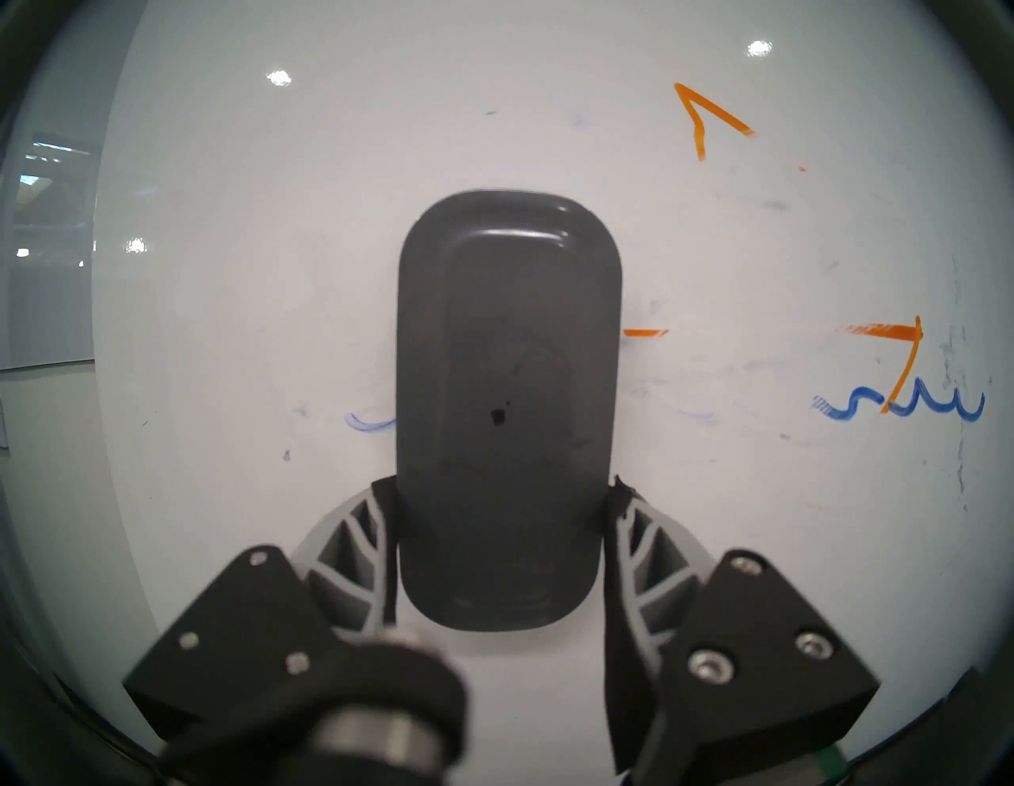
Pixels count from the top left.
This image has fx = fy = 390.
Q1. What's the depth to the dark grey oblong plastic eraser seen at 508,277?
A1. 9.7 centimetres

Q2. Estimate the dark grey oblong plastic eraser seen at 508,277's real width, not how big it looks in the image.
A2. 5.9 centimetres

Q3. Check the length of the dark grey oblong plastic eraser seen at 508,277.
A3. 12.4 centimetres

